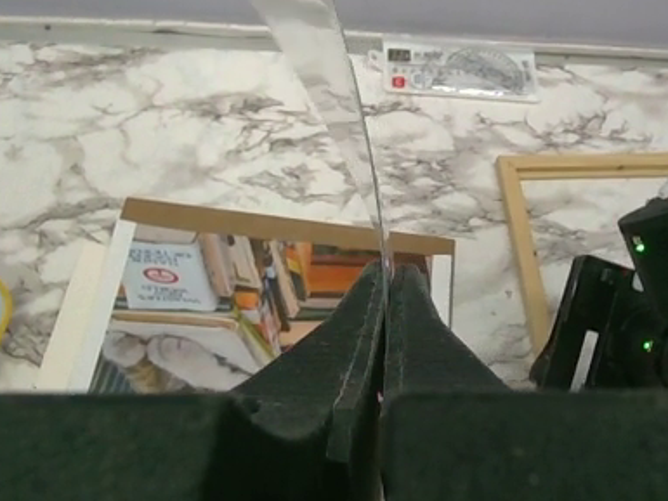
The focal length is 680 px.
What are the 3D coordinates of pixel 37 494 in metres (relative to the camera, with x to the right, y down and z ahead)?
(-0.014, 0.011, 0.035)

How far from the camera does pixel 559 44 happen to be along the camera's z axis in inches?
29.83

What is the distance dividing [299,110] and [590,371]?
15.86 inches

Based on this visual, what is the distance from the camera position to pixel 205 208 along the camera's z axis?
25.30 inches

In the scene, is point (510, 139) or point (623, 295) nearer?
point (623, 295)

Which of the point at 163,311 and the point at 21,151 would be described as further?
the point at 21,151

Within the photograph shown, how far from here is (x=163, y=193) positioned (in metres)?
0.65

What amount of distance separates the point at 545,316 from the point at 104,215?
0.41 meters

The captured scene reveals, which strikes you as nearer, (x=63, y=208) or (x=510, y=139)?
(x=63, y=208)

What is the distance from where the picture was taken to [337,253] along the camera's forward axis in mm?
625

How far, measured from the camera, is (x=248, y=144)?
68.0 cm

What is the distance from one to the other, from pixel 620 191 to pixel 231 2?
0.46 meters

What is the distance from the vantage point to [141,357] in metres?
0.58

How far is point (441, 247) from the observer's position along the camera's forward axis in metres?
0.64

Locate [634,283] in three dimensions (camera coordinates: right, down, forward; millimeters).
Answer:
(199, 23, 433)

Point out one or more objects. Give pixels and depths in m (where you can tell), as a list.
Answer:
- brown backing board [280, 226]: 0.638 m
- thin clear pane [318, 65]

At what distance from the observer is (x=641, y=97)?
0.73 metres

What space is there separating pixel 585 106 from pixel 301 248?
0.36m
